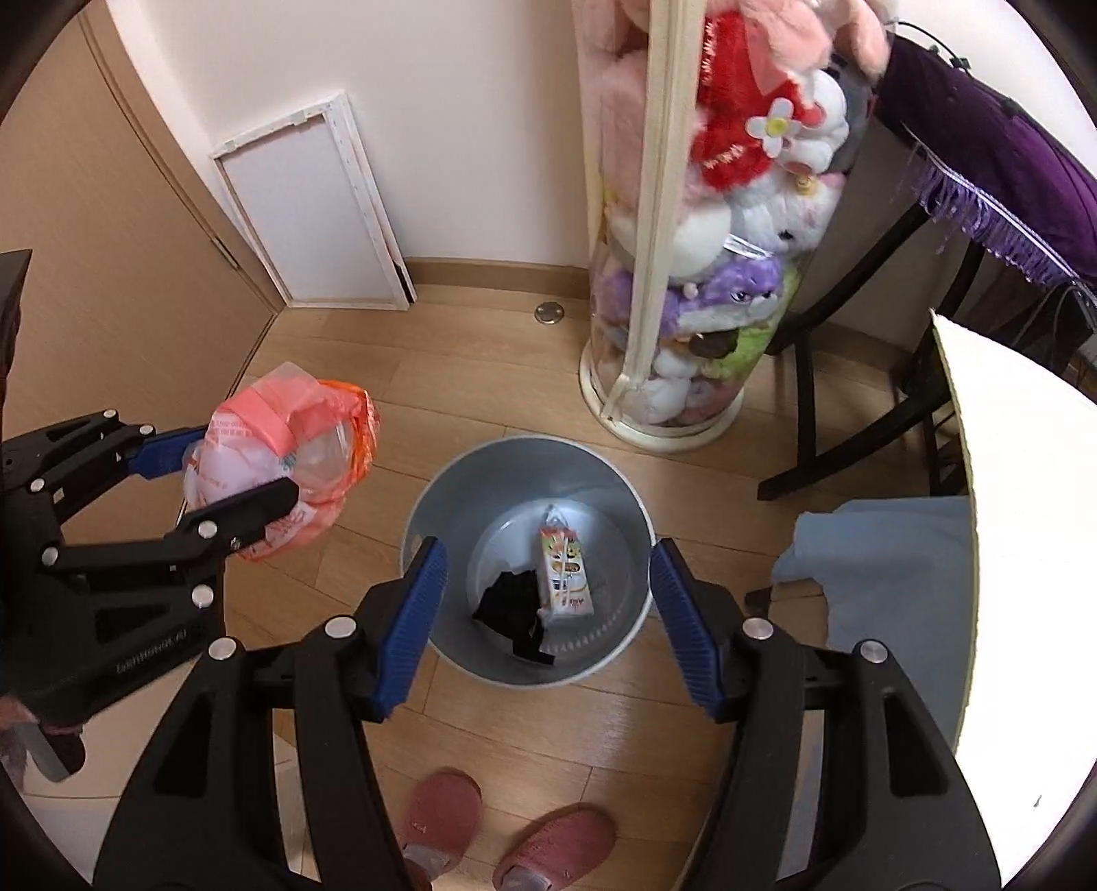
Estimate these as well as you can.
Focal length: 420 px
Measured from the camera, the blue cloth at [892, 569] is 20cm away.
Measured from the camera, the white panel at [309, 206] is 65cm away.
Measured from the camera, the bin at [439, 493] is 40cm away.
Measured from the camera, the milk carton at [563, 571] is 53cm away.
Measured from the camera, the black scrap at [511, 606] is 54cm away.
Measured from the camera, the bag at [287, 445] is 14cm away.
